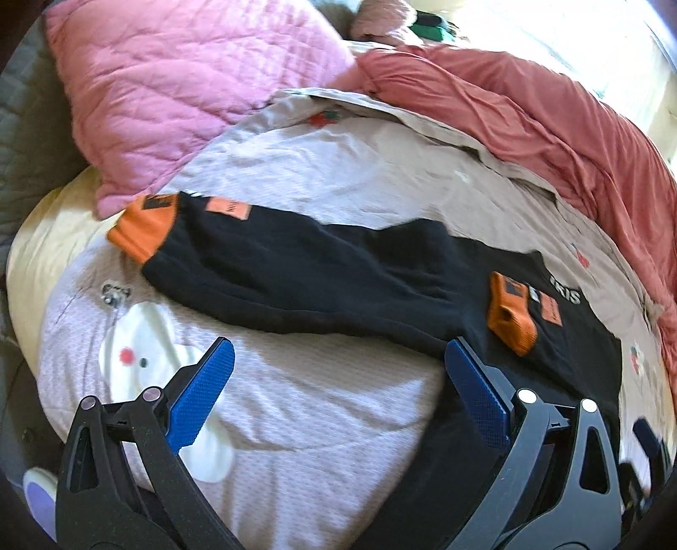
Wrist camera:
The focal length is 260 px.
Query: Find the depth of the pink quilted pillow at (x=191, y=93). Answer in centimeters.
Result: It's roughly 25.7 centimeters from the lens.
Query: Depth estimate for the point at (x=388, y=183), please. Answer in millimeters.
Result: Depth: 334 millimeters.
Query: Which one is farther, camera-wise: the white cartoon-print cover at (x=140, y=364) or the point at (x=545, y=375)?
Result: The more distant is the point at (x=545, y=375).
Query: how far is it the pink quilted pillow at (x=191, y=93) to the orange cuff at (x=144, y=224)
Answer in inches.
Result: They're about 8.9 inches apart.
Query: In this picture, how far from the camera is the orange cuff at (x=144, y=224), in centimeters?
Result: 17.3 centimeters or so.
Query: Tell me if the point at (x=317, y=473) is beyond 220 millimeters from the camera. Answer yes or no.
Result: No.
